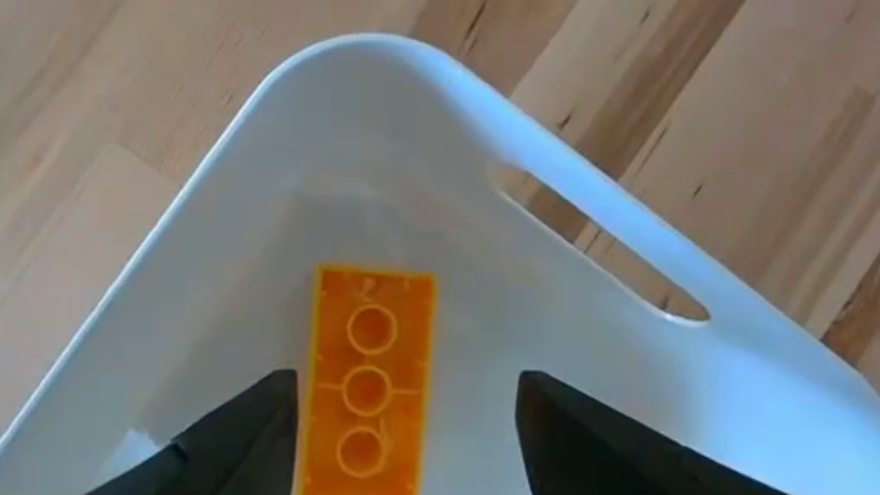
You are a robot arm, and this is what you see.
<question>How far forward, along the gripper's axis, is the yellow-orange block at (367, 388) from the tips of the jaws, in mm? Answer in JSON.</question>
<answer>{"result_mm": 31}</answer>
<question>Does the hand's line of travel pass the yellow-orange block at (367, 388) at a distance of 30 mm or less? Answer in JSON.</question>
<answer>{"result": true}</answer>
